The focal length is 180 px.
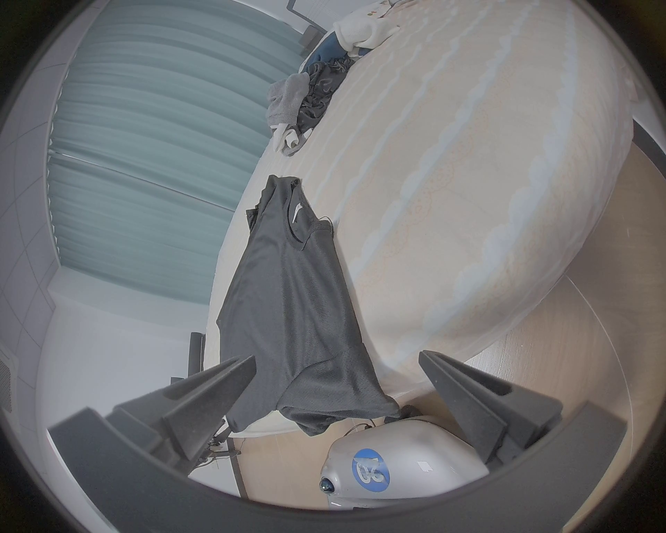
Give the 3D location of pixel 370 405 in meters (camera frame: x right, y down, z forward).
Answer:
(0.030, 0.110, 0.120)

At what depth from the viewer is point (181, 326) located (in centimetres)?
190.0

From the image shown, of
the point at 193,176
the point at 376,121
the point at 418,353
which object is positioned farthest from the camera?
the point at 193,176

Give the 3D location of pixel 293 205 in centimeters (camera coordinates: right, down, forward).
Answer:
(-6.7, -10.5, 30.0)

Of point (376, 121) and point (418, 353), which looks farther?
point (376, 121)

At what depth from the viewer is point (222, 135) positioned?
3.815 feet

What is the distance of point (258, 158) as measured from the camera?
1402mm

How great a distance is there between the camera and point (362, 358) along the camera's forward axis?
128 millimetres

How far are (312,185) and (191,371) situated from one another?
255.0cm

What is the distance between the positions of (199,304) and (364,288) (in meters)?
2.98

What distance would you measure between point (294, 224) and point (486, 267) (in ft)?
0.84

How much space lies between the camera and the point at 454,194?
0.332 ft

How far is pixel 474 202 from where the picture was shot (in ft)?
0.30

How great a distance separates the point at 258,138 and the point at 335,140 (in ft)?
4.96

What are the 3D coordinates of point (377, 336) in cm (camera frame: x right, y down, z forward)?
(3.4, 5.3, 13.0)

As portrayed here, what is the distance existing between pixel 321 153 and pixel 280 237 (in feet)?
0.54

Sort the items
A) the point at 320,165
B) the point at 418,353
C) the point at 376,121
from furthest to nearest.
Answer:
the point at 320,165 > the point at 376,121 > the point at 418,353

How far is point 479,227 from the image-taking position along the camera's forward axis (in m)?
0.09

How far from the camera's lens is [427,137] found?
12.3 centimetres

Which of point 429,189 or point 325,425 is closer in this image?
point 429,189

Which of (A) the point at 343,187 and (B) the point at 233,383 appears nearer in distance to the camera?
(B) the point at 233,383

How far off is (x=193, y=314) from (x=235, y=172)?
2003 millimetres

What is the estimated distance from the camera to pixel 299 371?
17.5 centimetres
